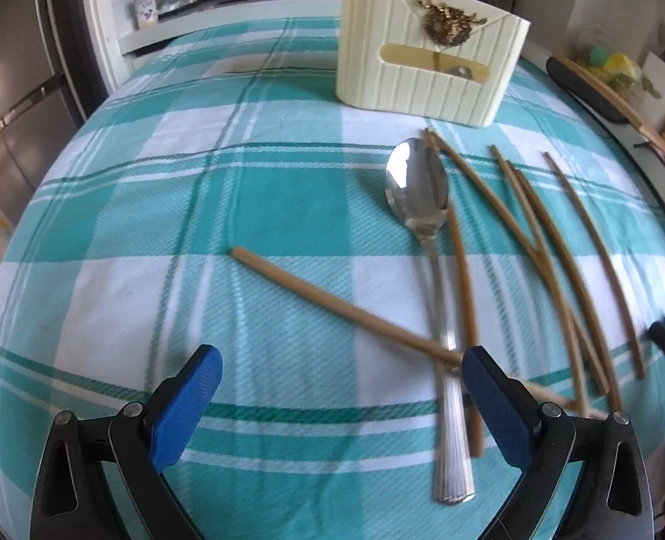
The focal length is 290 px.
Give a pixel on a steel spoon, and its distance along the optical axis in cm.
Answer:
[429, 246], 15.5 cm

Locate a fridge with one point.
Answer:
(11, 97)

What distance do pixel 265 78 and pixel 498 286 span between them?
0.305 m

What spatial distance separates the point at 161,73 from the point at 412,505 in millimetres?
543

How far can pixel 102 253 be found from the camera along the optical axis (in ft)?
0.470

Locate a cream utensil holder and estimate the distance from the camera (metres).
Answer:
(427, 50), 0.173 metres

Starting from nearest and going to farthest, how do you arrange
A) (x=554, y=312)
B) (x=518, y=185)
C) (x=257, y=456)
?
(x=257, y=456), (x=554, y=312), (x=518, y=185)

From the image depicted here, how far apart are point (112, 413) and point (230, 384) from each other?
0.069 meters

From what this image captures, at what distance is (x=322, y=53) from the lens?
1.034 feet

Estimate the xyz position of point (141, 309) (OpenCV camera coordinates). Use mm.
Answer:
(-101, 21, 127)

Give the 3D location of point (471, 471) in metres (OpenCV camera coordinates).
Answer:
(0.060, 0.089, 0.093)

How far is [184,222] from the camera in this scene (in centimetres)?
15.7

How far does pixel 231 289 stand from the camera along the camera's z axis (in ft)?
0.449

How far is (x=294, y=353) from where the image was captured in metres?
0.122

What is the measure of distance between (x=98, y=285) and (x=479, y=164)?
0.283m

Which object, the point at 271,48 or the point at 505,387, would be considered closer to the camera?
the point at 505,387

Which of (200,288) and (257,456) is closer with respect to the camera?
(257,456)

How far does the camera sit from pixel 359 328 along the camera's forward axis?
0.130 metres

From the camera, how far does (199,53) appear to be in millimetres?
342

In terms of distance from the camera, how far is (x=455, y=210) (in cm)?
16.9
